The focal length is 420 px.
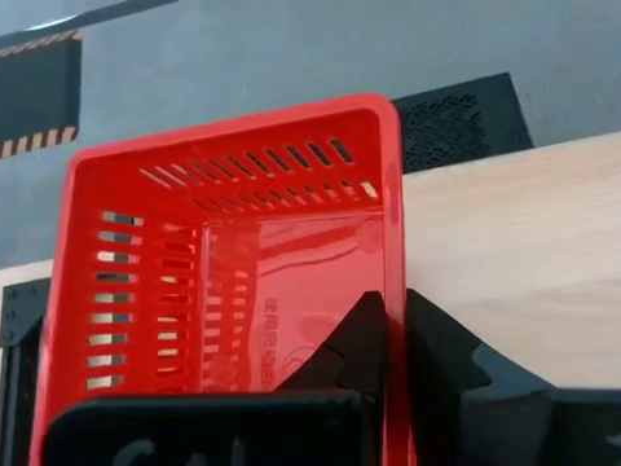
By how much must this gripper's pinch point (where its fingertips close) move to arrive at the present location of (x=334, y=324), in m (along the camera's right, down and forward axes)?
(-0.011, 0.014, 0.048)

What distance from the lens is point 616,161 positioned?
204mm

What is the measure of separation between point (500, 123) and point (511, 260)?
20.29 inches

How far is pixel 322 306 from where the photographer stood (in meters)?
0.16

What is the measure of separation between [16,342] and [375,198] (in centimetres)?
41.9

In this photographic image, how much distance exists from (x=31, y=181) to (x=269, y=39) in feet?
3.49

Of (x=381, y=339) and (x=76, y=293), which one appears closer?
(x=381, y=339)

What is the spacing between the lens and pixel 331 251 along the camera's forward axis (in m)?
0.16

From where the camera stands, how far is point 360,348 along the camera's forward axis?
0.07 m

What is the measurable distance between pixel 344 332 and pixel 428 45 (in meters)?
1.43

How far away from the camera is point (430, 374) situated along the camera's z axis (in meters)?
0.07

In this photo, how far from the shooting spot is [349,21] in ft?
4.67

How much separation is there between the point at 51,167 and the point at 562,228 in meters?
1.87

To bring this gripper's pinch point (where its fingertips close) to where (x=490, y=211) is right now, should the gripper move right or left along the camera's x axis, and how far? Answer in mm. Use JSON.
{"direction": "right", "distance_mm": 76}

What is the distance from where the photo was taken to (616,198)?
199mm

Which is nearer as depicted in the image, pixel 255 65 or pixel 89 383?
pixel 89 383

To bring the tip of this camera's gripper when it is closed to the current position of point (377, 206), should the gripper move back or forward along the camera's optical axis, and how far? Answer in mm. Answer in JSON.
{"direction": "forward", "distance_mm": 51}

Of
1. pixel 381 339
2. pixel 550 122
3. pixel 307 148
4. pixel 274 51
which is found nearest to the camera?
pixel 381 339

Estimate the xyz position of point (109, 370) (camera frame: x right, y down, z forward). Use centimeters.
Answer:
(-6.9, 4.8, 15.0)

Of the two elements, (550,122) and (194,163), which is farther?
(550,122)

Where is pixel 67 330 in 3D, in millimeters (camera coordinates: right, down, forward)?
(-78, 32, 141)

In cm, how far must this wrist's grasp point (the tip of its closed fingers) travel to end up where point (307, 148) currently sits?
5.5

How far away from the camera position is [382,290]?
0.495 feet

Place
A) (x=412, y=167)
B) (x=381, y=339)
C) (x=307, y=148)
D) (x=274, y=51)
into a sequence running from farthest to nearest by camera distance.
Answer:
1. (x=274, y=51)
2. (x=412, y=167)
3. (x=307, y=148)
4. (x=381, y=339)

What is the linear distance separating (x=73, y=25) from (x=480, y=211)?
217.4cm

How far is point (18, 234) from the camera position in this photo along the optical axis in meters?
1.64

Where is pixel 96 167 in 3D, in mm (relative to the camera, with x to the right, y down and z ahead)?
(-72, -22, 149)
